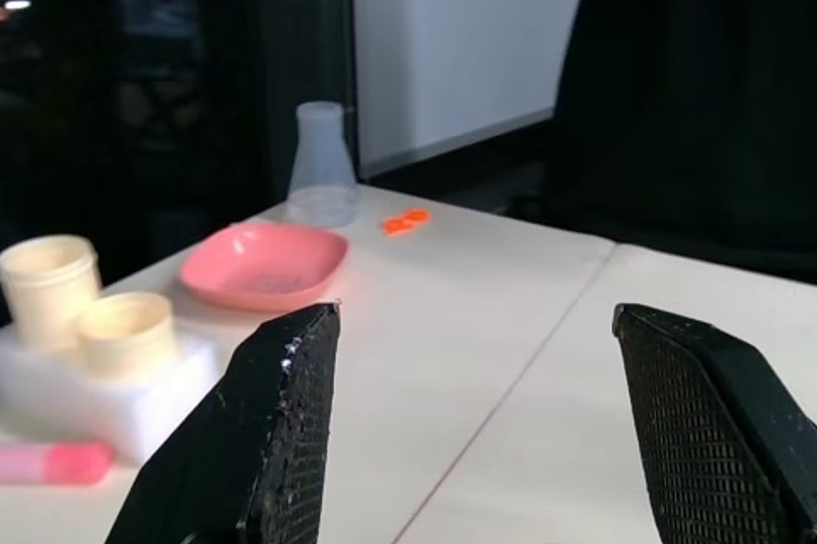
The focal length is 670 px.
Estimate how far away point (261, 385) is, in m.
0.07
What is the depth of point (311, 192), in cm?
75.5
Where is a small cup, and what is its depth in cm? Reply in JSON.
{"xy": [127, 334], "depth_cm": 43.0}
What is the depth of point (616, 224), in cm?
81.8
